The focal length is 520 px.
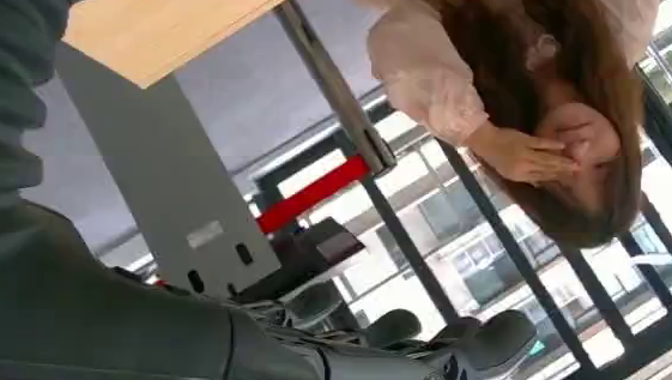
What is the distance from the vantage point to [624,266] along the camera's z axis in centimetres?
335.3

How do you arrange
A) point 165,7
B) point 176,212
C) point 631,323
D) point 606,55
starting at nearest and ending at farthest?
point 165,7 → point 606,55 → point 176,212 → point 631,323

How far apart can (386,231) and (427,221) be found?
303mm

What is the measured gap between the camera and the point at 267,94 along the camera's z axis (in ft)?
9.017

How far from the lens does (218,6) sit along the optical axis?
24.06 inches

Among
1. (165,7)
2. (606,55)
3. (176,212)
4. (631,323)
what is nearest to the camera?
(165,7)

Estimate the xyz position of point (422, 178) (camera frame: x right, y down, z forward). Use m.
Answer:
(0.638, -0.087, 3.747)

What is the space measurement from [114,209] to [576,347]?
2.981 m

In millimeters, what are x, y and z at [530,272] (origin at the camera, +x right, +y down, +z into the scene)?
(1332, 567, 3413)

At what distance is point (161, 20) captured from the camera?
1.919 feet

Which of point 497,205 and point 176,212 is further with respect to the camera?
point 497,205

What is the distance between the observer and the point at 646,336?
124.77 inches

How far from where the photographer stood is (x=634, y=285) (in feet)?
10.879

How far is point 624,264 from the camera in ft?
11.011

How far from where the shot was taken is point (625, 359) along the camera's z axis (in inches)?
124.26

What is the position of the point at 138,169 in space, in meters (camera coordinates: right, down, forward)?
(-0.397, -0.041, 1.100)

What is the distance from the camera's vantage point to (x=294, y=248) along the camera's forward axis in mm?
1101

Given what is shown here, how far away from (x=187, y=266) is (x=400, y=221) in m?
2.775

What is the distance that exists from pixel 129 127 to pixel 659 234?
3.509 m

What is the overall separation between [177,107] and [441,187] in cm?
278.7

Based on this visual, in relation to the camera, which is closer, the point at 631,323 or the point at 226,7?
the point at 226,7

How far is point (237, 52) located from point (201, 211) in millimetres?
1368

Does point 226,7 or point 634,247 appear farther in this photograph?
point 634,247
